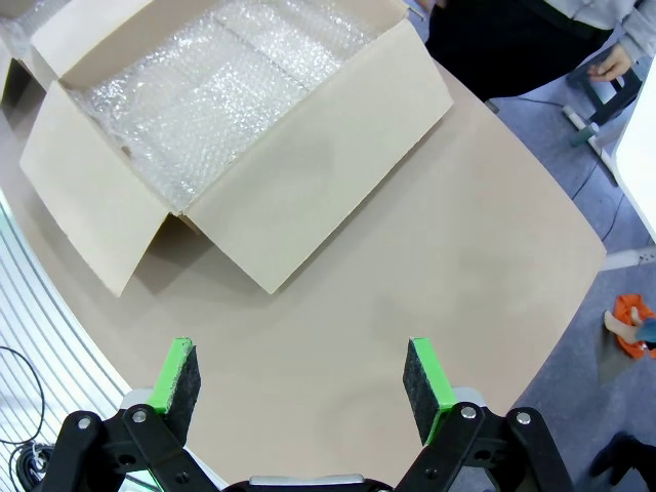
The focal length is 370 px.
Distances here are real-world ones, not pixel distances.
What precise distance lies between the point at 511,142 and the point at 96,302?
1.956 ft

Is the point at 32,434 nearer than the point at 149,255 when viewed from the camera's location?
No

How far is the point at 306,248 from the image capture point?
39.8cm

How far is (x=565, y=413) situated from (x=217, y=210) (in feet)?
5.54

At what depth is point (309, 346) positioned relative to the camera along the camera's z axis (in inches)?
16.05

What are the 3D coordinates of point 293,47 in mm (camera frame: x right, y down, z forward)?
(-45, -266, 427)

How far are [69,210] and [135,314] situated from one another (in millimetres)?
145

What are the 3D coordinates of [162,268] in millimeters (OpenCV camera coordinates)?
(-194, 17, 404)

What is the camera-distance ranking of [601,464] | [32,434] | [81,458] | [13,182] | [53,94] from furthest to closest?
[601,464]
[32,434]
[13,182]
[53,94]
[81,458]

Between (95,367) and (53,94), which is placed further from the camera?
(95,367)

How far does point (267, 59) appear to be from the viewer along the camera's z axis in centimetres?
43.5

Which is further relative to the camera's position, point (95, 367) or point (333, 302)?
point (95, 367)

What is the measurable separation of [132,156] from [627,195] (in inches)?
30.93

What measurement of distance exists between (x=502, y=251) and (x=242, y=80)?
0.40m

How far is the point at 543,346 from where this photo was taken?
0.43 metres

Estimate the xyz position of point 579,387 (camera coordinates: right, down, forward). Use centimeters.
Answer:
(113.8, 60.8, 133.2)

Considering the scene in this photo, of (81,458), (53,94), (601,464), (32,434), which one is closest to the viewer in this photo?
(81,458)

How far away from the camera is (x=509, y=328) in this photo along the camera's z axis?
43.2cm

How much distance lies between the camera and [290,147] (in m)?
0.36

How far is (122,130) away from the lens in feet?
1.32

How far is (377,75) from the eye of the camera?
15.09 inches

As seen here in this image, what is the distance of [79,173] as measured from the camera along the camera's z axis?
321 millimetres

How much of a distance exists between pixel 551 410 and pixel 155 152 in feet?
5.53
